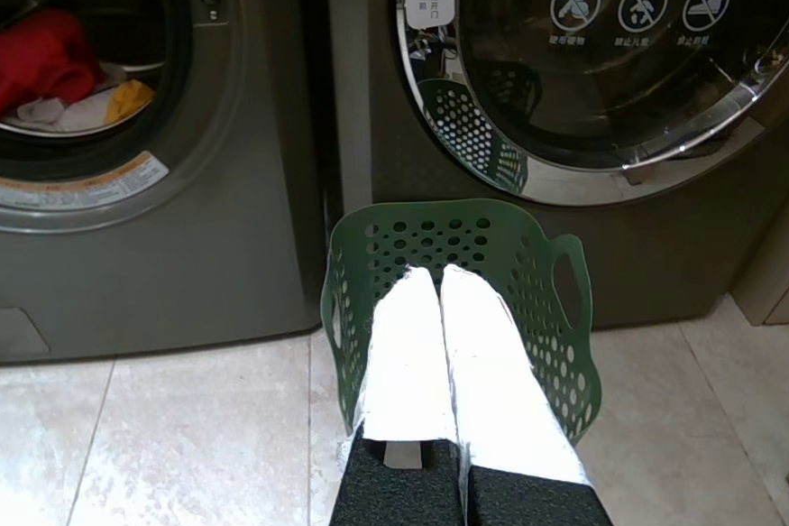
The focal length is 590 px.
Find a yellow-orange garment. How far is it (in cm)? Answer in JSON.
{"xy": [129, 96], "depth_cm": 85.5}
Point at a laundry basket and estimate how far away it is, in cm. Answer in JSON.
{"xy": [473, 233], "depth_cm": 83.4}
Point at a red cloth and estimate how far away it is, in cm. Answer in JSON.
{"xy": [32, 64], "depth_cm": 77.7}
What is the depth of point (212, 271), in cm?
87.9
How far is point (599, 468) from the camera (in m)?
0.879
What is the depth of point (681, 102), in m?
0.730
